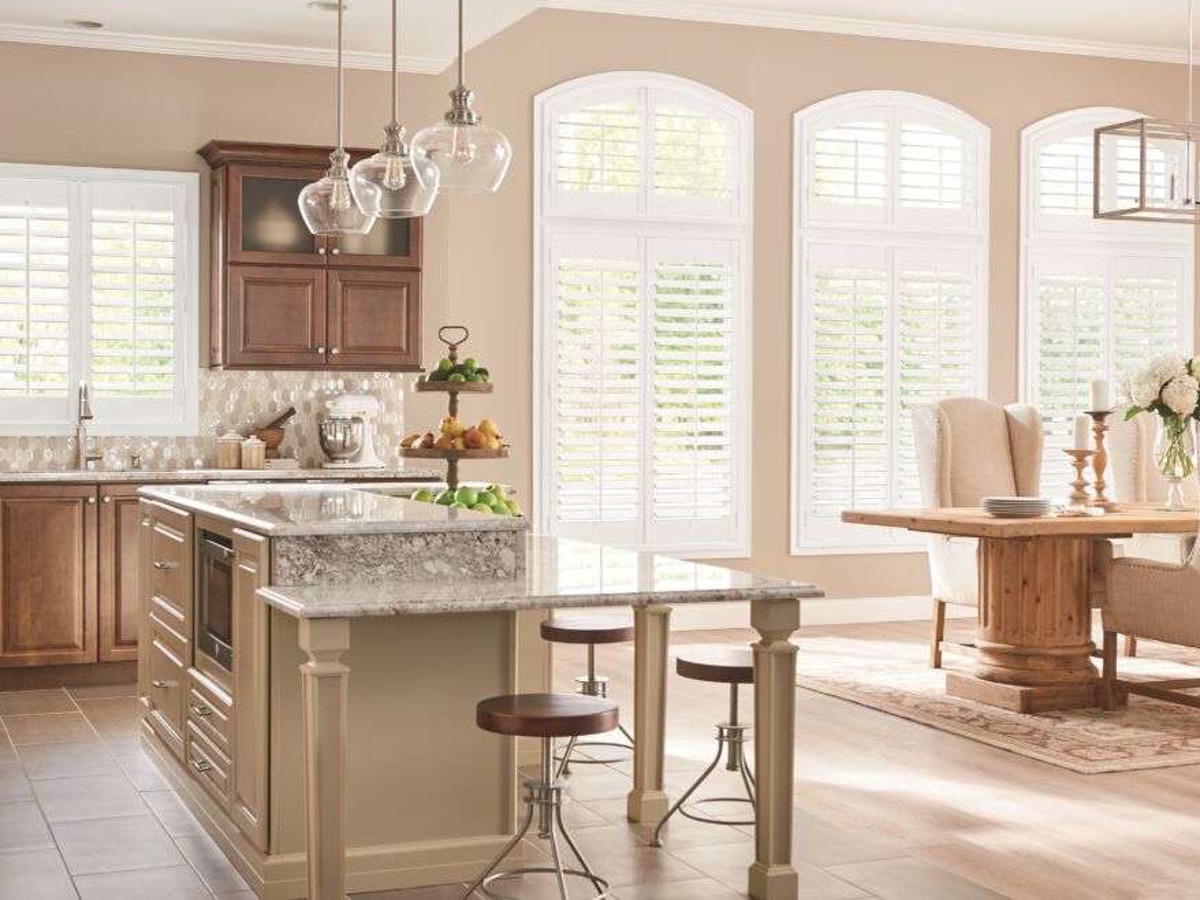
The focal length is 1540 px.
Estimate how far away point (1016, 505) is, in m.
5.891
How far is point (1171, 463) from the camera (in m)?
6.363
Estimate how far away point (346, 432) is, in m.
7.156
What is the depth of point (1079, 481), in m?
6.352
